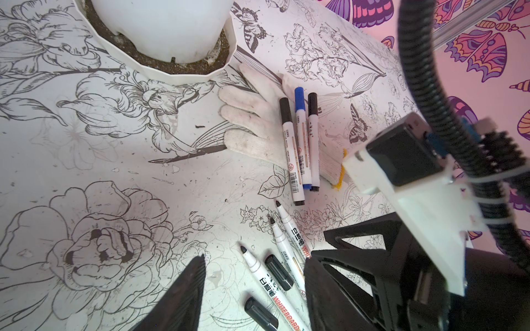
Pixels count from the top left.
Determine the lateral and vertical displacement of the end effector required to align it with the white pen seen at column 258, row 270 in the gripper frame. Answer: 0.2 cm to the right / 8.6 cm down
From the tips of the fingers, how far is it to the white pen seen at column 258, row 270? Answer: approx 10.3 cm
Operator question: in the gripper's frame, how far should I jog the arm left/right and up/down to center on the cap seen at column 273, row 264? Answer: 1.8 cm to the right / 9.0 cm down
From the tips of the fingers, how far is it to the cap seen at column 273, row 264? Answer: approx 11.3 cm
